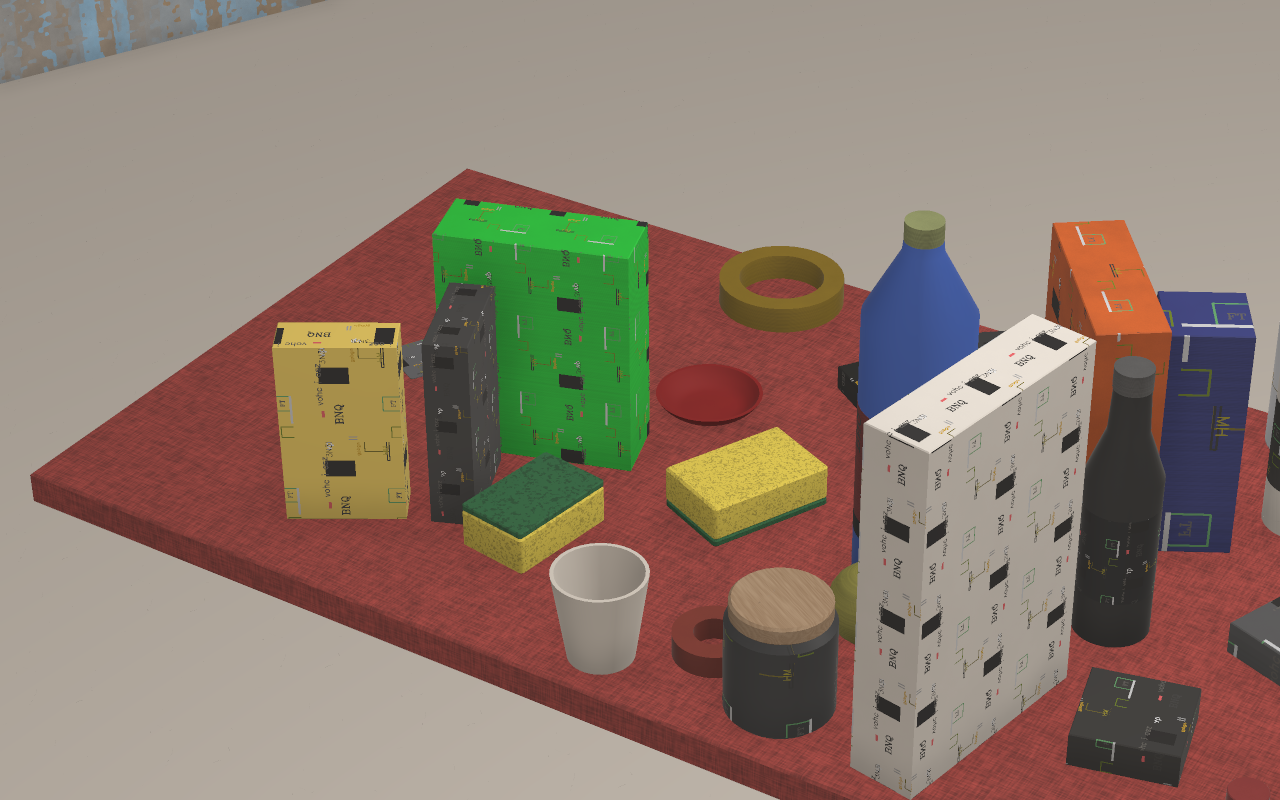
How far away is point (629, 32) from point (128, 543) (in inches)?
64.69

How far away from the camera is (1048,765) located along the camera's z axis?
211.2 cm

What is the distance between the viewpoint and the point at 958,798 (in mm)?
2083

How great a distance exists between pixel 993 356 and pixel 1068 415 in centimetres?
7.3

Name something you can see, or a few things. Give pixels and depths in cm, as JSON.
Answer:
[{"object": "bottle", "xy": [1120, 516], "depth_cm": 216.2}, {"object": "bowl", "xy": [709, 394], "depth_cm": 252.1}]

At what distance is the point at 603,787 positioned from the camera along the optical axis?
3.426 meters

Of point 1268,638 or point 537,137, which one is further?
point 537,137

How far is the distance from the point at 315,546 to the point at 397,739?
3.912ft

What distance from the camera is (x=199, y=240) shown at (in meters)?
4.511

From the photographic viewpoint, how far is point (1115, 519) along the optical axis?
2165 mm

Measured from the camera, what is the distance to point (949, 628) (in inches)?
79.93

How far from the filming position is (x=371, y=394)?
231.1cm

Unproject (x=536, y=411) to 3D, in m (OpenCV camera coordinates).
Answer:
(-0.085, 0.009, 2.423)

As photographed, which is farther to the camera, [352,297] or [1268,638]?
[352,297]

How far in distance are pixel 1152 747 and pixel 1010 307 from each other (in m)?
2.281

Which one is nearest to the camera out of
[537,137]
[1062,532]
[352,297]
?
[1062,532]

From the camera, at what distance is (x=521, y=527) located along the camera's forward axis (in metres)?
2.296

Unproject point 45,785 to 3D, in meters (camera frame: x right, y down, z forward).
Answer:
(-0.692, 0.448, 3.437)
